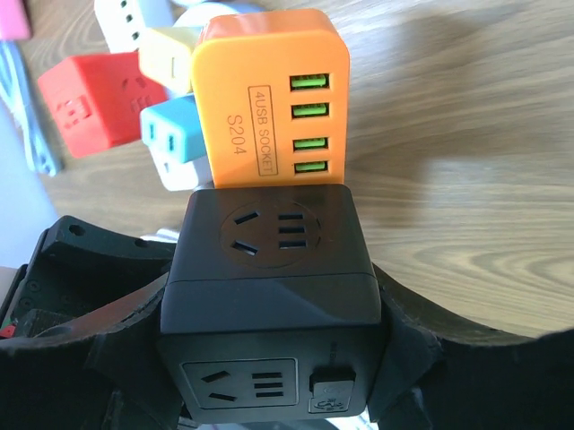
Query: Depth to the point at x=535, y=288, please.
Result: 20.4 cm
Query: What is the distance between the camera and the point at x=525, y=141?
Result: 17.6 cm
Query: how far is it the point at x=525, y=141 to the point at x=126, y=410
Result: 20.1 cm
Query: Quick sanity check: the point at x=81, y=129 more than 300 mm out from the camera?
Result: Nope
